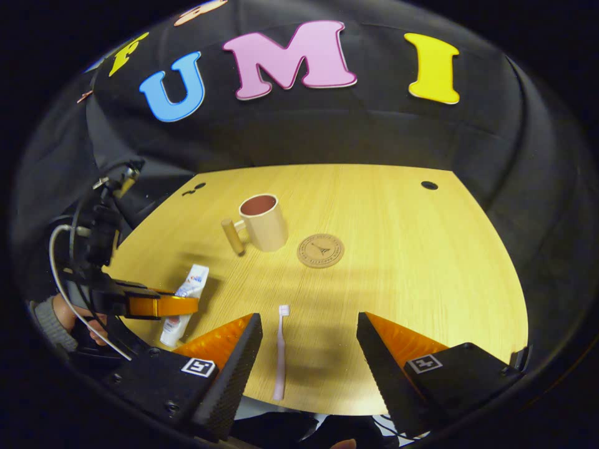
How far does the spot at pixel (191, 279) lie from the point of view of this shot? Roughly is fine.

26 centimetres.

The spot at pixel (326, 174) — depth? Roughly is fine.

Roughly 62 centimetres from the viewpoint.

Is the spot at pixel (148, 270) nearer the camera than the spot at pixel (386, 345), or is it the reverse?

The spot at pixel (386, 345) is closest.

